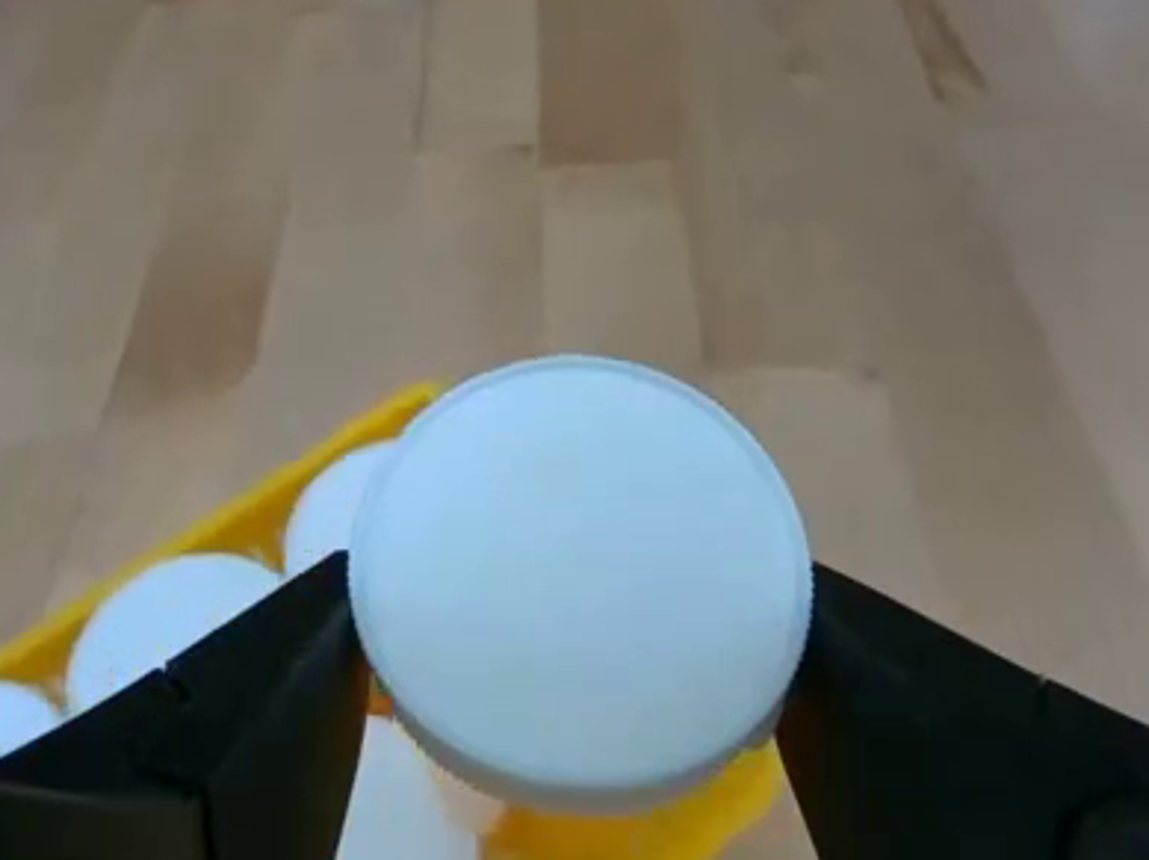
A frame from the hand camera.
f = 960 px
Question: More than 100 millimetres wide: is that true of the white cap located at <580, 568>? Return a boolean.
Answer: False

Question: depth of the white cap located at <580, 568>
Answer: Approximately 87 millimetres

